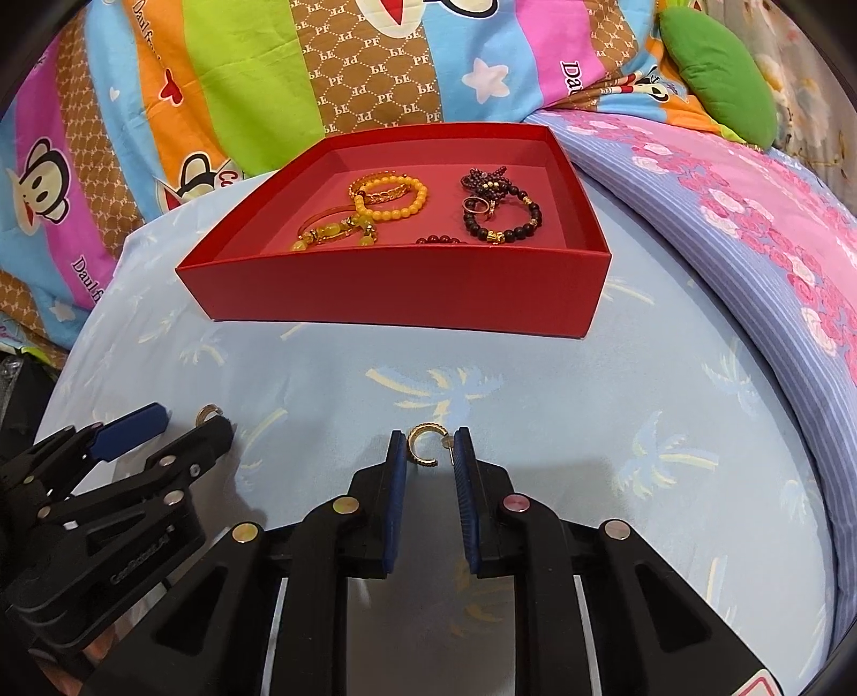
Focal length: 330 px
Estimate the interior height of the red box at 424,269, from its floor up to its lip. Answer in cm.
around 4.9 cm

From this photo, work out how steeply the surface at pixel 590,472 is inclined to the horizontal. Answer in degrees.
around 0°

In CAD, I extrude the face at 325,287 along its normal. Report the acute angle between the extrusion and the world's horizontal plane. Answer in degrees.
around 2°

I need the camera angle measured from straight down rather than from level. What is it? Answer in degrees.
around 40°

